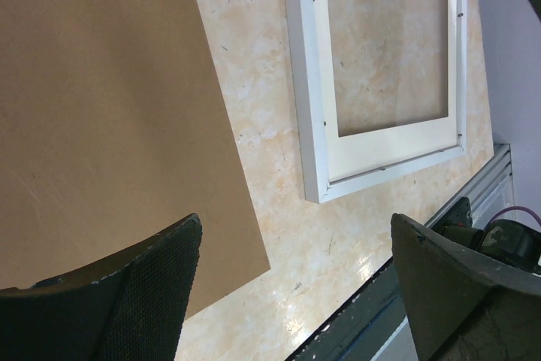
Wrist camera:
| the pane lateral offset from the fingertips | right: 13.0 centimeters |
| the pane offset from the gripper tips along pointing direction | 36.6 centimeters |
